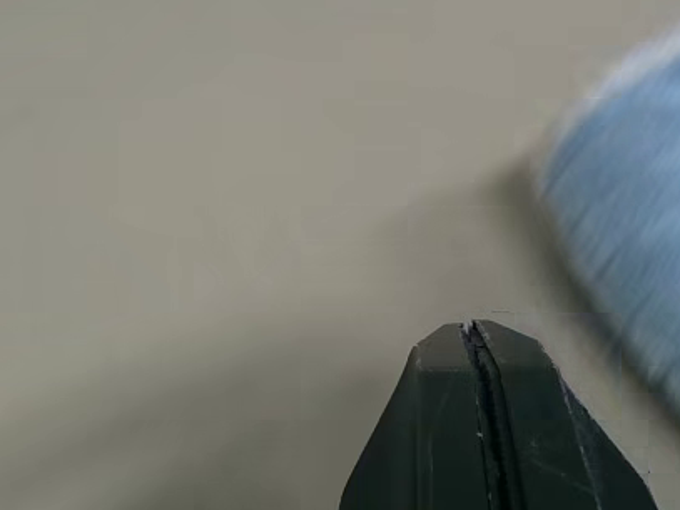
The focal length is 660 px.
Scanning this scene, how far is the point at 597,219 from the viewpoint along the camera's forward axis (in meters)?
0.119

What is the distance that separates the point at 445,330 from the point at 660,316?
1.72 inches

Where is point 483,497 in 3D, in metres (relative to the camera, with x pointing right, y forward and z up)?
(0.013, 0.060, -0.023)

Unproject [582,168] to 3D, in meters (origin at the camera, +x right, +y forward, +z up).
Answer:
(0.046, 0.123, 0.017)

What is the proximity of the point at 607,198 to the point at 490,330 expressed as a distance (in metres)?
0.048

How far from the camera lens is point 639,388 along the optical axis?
0.365 ft

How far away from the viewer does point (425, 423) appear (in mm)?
68

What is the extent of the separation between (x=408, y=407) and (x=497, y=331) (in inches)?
0.78

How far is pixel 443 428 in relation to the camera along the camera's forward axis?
0.067m

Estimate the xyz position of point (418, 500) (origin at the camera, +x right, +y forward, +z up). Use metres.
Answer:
(0.007, 0.060, -0.023)

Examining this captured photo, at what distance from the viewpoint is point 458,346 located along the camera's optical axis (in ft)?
0.269

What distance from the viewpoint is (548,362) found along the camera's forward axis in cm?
7.6

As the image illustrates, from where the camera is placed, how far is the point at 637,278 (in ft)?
0.365

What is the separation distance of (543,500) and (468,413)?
1.3 cm

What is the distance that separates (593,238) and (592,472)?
0.218ft

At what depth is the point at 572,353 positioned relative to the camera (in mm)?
128

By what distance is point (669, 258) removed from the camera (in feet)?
0.357
